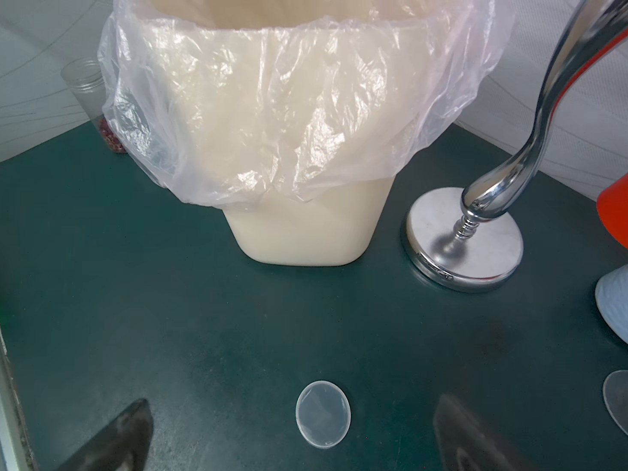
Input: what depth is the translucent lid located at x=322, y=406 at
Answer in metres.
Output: It's about 0.30 m away.
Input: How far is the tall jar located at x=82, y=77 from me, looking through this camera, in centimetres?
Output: Somewhere near 43 cm.
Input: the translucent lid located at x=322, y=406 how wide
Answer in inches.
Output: Around 2 in, I'd say.
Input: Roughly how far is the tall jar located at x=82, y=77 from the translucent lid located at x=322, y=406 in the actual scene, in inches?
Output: Roughly 21 in in a straight line.
